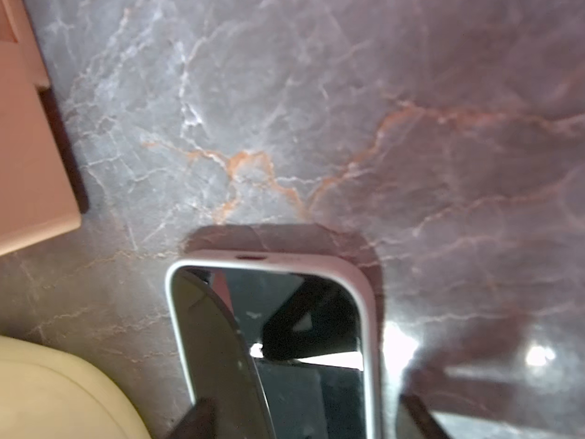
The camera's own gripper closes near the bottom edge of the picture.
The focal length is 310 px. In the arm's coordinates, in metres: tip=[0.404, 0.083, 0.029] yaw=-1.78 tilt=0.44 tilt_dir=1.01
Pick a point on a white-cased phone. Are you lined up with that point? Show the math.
White-cased phone: at (285, 312)
Spot straight below the gripper: (317, 391)
Error right in the image ≈ -0.010 m
Error up in the image ≈ 0.027 m
Image right, in the arm's axes = (cos(yaw), sin(yaw)) = (cos(-1.78), sin(-1.78)) = (-0.208, -0.978)
Image up, in the arm's axes = (-sin(yaw), cos(yaw)) = (0.978, -0.208)
Move = error right × image right + error up × image up = -0.010 × (-0.208, -0.978) + 0.027 × (0.978, -0.208) = (0.028, 0.004) m
Target = tip + move = (0.404, 0.083) + (0.028, 0.004) = (0.432, 0.087) m
Length of the move = √(0.028² + 0.004²) = 0.028 m
Lined up (within 0.02 m)? 0.028 ≥ 0.02, so no
